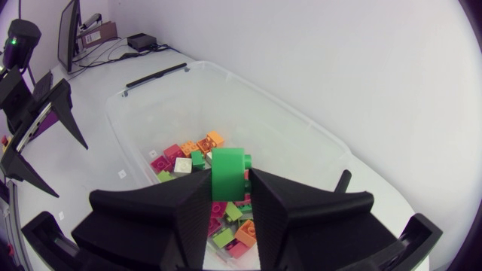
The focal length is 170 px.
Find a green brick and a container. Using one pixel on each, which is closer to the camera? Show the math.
Green brick: at (229, 169), depth ≈ 10.0 cm
Container: at (225, 83), depth ≈ 26.6 cm
Depths: 10.0 < 26.6
Closer: green brick
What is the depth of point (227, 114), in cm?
28.8
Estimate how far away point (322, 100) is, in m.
0.43
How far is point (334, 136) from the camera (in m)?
0.18
